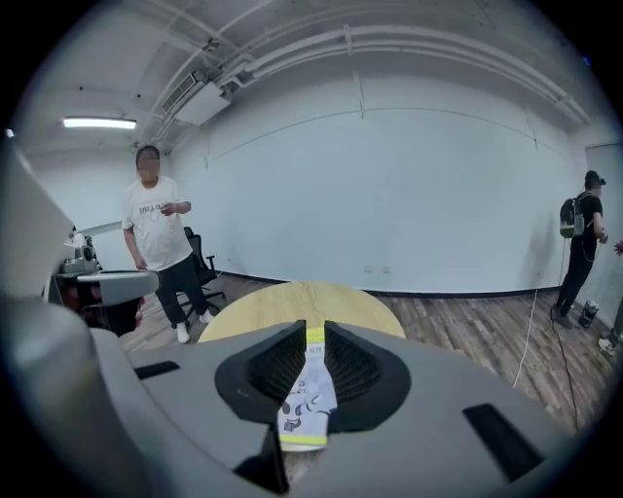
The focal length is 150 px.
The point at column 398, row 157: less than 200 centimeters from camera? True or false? true
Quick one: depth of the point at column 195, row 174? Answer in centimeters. 228.4
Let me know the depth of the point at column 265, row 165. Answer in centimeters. 177.4
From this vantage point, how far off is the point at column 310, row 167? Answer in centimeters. 159.5
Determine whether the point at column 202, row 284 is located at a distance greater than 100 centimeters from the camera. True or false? true
